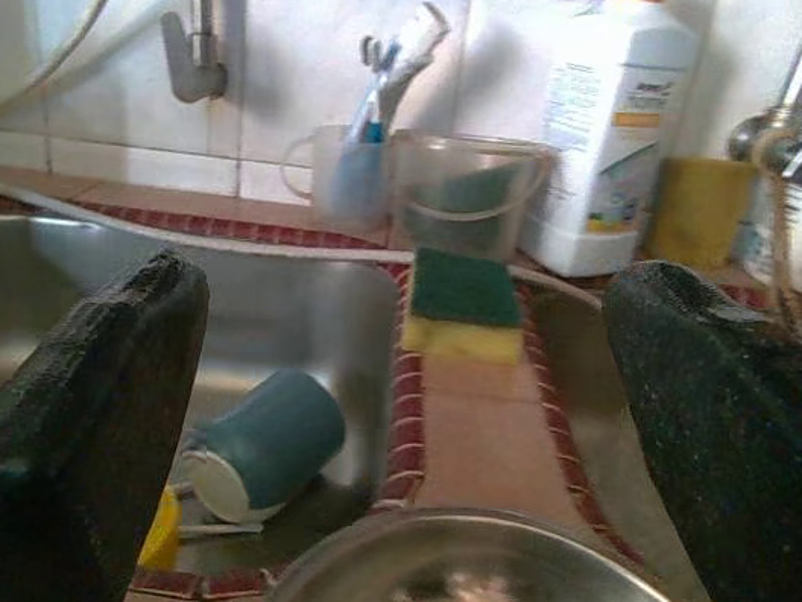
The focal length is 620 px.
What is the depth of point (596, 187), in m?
0.447
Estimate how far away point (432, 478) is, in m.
0.263
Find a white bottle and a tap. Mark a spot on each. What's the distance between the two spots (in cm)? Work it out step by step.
White bottle: pixel (628, 53), depth ≈ 41.1 cm
Tap: pixel (799, 158), depth ≈ 44.5 cm
Difference in the image plane ≈ 15.5 cm
Depth difference = 44.5 - 41.1 = 3.4 cm
Distance = √(difference in the image plane² + depth difference²) = √(15.5² + 3.4²) = 15.9 cm
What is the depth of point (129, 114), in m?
0.569
